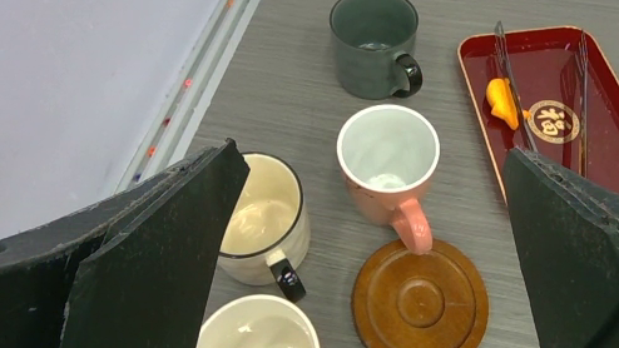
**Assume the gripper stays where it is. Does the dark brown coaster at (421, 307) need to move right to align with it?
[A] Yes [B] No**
B

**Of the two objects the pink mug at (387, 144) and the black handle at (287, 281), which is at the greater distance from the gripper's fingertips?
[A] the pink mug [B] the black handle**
A

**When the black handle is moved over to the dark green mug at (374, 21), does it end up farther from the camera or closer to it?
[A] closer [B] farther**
B

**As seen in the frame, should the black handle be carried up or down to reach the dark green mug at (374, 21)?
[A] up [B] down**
A

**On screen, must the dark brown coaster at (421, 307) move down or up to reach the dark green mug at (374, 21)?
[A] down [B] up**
B

